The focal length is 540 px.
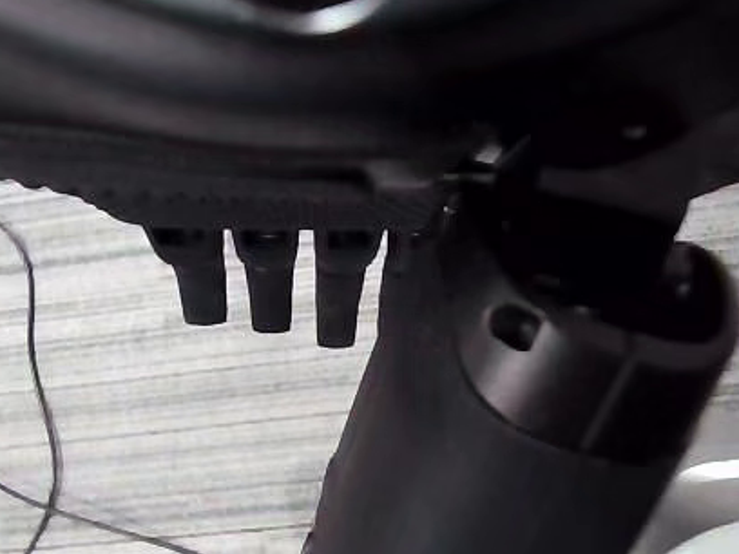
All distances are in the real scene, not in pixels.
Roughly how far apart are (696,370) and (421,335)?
36mm

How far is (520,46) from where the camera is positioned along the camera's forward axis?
2.16 inches

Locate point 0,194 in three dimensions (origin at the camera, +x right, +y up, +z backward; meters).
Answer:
(-0.460, 0.102, -0.662)

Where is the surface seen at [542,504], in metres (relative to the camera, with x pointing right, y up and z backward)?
(0.025, -0.033, -0.077)

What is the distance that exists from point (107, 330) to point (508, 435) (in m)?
0.64

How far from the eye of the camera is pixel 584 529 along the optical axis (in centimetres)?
7.9

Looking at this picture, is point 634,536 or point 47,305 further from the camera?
point 47,305

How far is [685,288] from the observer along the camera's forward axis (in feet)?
0.26

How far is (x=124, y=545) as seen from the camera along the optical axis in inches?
22.32

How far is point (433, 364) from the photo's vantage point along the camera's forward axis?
82mm

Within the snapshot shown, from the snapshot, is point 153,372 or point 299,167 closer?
point 299,167

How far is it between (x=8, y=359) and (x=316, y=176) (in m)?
0.71

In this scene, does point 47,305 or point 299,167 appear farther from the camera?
point 47,305

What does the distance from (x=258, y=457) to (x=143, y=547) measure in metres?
0.17

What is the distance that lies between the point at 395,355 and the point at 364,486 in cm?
2.6

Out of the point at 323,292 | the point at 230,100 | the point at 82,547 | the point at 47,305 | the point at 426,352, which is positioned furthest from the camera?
the point at 47,305

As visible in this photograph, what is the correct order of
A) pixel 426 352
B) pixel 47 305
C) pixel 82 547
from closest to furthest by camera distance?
pixel 426 352, pixel 82 547, pixel 47 305

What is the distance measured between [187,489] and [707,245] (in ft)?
2.02

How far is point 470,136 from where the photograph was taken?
6.1cm

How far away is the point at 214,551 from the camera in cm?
56.1

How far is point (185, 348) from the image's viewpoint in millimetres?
611

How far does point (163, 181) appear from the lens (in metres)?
0.06

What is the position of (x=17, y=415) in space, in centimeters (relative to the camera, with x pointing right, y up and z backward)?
(-42.1, -16.4, -60.5)
